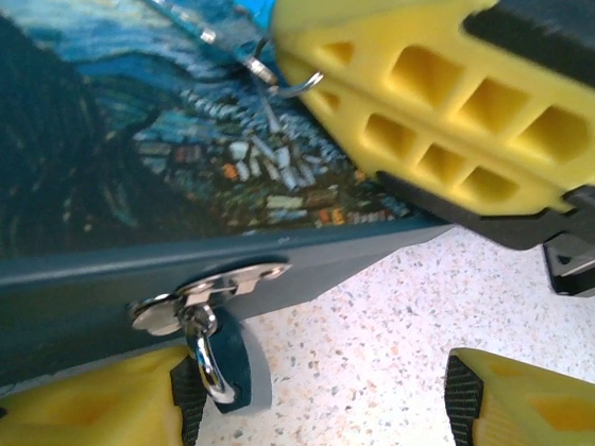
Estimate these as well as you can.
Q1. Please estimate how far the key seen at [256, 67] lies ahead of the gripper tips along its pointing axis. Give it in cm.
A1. Approx. 2.1 cm.

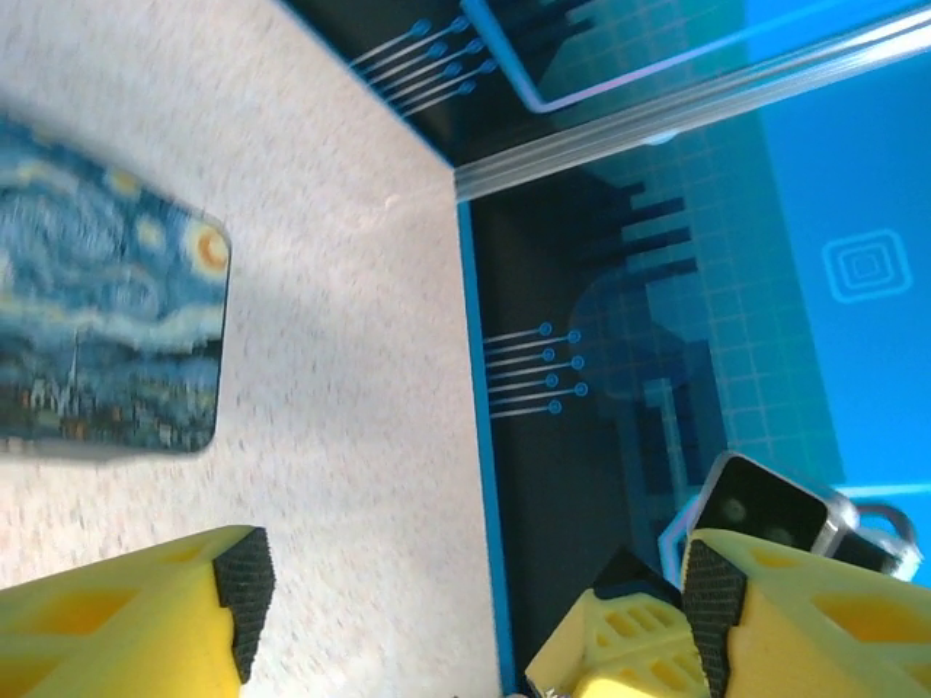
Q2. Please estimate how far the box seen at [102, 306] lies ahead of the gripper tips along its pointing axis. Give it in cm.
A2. Approx. 15.7 cm.

